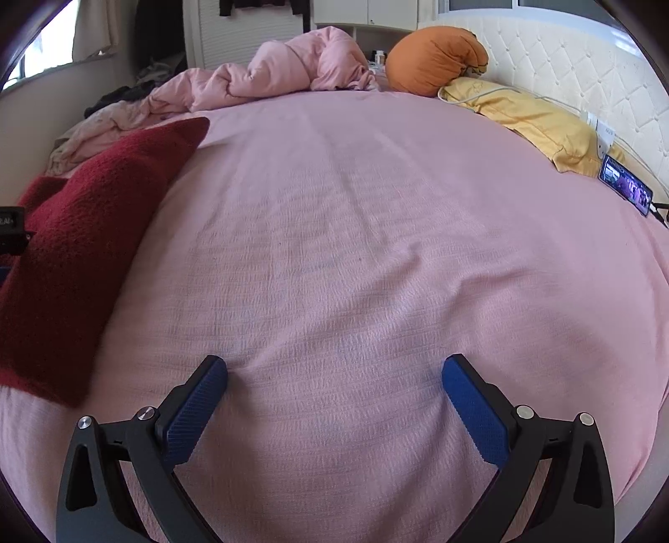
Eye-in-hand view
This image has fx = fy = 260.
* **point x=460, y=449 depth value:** 78 mm
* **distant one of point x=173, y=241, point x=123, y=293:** Point x=173, y=241
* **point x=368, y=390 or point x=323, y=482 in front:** Point x=323, y=482
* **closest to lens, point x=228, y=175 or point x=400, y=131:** Point x=228, y=175
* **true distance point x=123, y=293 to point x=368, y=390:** 168 mm
